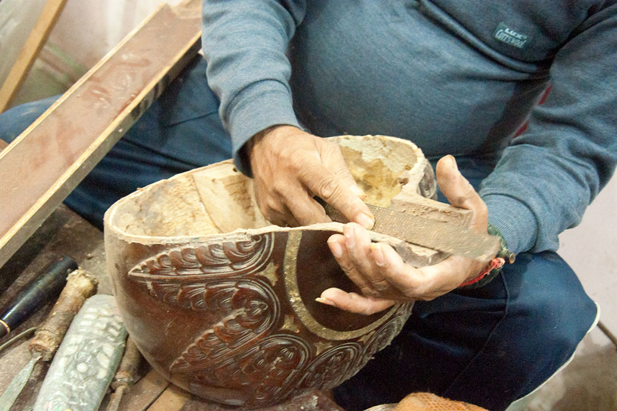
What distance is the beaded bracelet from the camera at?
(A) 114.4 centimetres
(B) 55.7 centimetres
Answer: B
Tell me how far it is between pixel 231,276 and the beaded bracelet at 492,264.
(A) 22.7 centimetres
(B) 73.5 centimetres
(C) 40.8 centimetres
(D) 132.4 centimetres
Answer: A
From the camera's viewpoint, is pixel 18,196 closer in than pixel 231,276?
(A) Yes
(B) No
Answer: B
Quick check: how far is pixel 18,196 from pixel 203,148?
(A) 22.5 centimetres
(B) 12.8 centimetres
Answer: A
